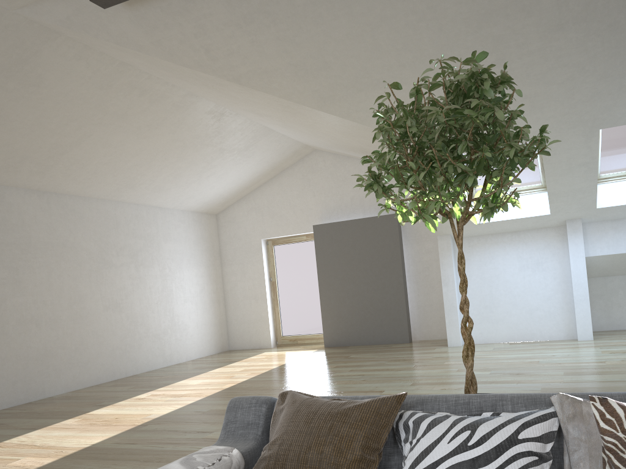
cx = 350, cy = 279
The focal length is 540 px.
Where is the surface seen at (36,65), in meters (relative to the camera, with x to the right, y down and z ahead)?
(-3.04, -2.08, 5.25)

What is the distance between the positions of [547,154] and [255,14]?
3301 millimetres

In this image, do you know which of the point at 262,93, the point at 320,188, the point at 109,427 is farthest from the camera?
the point at 320,188

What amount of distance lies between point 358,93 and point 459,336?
14.1ft

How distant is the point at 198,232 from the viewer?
1045 centimetres

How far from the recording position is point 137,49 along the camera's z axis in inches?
195

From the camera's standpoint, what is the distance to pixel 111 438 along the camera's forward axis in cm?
462

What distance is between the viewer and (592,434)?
1.57 meters

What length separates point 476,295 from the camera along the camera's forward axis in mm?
8337

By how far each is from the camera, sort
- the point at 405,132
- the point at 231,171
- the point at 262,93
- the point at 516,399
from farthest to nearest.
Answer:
the point at 231,171 → the point at 262,93 → the point at 405,132 → the point at 516,399

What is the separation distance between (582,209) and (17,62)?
22.2ft

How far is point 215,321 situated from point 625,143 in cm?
767

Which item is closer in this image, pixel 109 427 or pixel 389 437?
pixel 389 437

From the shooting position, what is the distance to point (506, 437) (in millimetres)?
1619

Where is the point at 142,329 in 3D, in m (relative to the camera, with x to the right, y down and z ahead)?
(-3.39, 0.82, 8.85)

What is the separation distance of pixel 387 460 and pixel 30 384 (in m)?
6.62

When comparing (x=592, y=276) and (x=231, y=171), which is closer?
(x=592, y=276)

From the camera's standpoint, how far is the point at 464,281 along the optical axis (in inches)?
91.3

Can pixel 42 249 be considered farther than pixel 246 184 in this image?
No

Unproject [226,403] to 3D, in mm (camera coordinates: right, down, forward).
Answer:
(-1281, 1287, 5604)

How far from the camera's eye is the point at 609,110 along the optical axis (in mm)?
5440

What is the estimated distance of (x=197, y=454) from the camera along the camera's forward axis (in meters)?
1.91

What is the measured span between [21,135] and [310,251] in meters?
5.41
